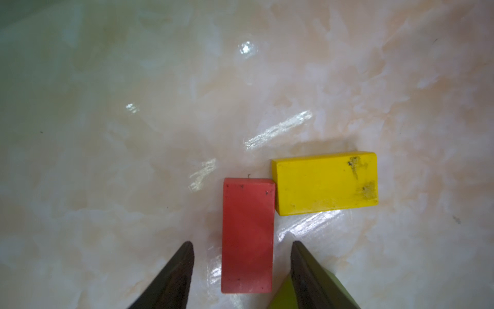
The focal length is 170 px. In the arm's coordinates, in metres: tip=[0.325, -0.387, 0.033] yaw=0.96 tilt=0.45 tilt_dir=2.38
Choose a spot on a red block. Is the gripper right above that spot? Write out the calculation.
Red block: at (249, 195)
Where the gripper would land: (244, 247)
Gap right in the picture ≈ 0.003 m
Gap up in the picture ≈ 0.028 m
Picture right, in the arm's axes = (cos(yaw), sin(yaw)) = (cos(0.96), sin(0.96)) = (0.574, 0.819)
Picture up, in the arm's axes = (-sin(yaw), cos(yaw)) = (-0.819, 0.574)
Move = gap right × picture right + gap up × picture up = 0.003 × (0.574, 0.819) + 0.028 × (-0.819, 0.574) = (-0.021, 0.019) m
Goal = tip + move = (0.325, -0.387) + (-0.021, 0.019) = (0.304, -0.368) m
Distance to move = √((-0.021)² + 0.019²) = 0.028 m
Lined up (within 0.02 m)? 0.028 ≥ 0.02, so no
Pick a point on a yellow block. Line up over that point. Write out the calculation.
Yellow block: at (330, 181)
Where the gripper would land: (244, 247)
Gap right in the picture ≈ 0.049 m
Gap up in the picture ≈ 0.034 m
Picture right, in the arm's axes = (cos(yaw), sin(yaw)) = (cos(0.96), sin(0.96)) = (0.574, 0.819)
Picture up, in the arm's axes = (-sin(yaw), cos(yaw)) = (-0.819, 0.574)
Move = gap right × picture right + gap up × picture up = 0.049 × (0.574, 0.819) + 0.034 × (-0.819, 0.574) = (0.000, 0.060) m
Goal = tip + move = (0.325, -0.387) + (0.000, 0.060) = (0.325, -0.327) m
Distance to move = √(0.000² + 0.060²) = 0.060 m
Lined up before the move (within 0.02 m)? 0.060 ≥ 0.02, so no
